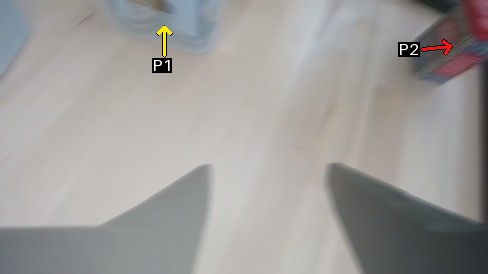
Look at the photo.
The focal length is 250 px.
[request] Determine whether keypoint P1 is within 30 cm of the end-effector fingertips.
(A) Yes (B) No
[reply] (A)
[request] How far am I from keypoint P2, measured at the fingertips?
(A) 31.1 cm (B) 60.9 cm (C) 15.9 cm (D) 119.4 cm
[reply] (A)
